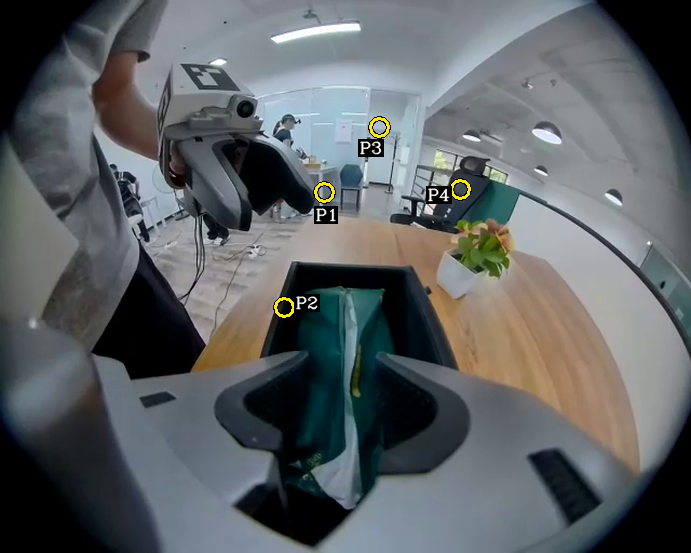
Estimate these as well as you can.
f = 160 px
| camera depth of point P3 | 3.5 m |
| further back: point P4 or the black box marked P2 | Point P4 |
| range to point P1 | 3.2 m |
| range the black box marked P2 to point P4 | 1.7 m |
